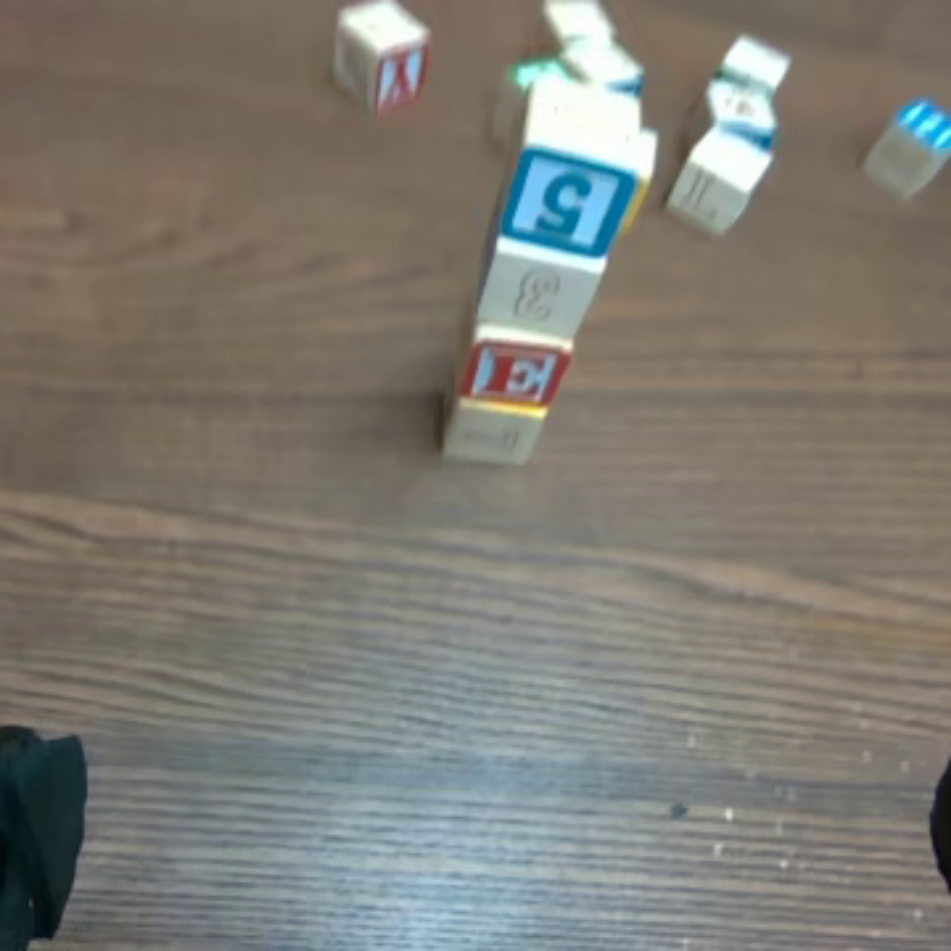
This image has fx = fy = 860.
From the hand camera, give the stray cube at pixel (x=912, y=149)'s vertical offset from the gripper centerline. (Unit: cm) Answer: up 3.2 cm
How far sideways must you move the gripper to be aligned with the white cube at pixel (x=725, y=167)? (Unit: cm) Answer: right 10.7 cm
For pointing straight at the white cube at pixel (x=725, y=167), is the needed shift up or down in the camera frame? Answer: up
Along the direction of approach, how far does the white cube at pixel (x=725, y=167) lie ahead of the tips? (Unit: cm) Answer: 32.3 cm
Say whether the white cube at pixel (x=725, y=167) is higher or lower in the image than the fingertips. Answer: higher
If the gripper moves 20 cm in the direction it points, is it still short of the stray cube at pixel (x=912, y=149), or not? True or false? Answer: true
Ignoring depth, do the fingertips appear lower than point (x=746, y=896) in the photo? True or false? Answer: false
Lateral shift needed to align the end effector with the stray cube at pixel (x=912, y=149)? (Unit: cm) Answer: right 21.6 cm
